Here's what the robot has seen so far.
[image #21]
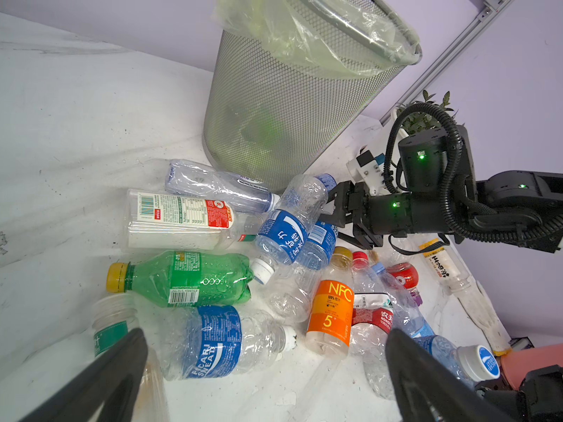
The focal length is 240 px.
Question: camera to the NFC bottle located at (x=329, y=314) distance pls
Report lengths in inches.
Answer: About 12.5 inches

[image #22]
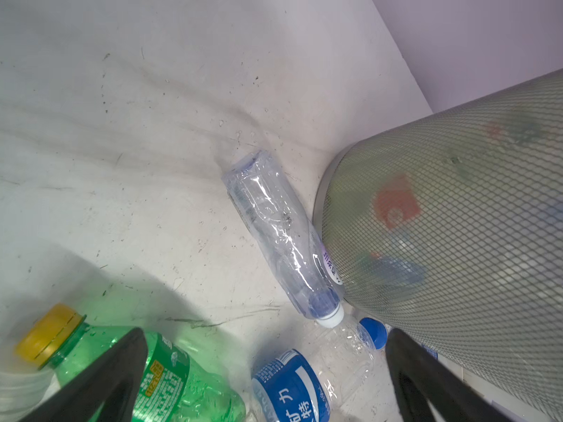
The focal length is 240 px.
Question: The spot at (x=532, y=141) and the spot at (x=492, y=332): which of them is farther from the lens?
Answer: The spot at (x=492, y=332)

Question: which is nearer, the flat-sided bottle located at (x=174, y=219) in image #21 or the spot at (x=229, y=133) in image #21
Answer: The flat-sided bottle located at (x=174, y=219) in image #21

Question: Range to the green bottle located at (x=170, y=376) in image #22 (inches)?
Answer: About 6.0 inches

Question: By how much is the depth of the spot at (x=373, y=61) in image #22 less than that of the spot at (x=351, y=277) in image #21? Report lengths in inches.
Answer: 2.5 inches

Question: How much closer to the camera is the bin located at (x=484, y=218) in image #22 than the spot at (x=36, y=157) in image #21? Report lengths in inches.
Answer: 6.0 inches

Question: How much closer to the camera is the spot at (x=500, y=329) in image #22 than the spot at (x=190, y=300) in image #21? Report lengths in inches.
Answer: 4.5 inches

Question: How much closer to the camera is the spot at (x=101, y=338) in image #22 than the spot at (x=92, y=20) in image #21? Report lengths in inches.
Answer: 11.6 inches

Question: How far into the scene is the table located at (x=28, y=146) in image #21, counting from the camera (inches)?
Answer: About 11.7 inches

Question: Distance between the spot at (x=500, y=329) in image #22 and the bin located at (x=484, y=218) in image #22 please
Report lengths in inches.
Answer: About 2.5 inches

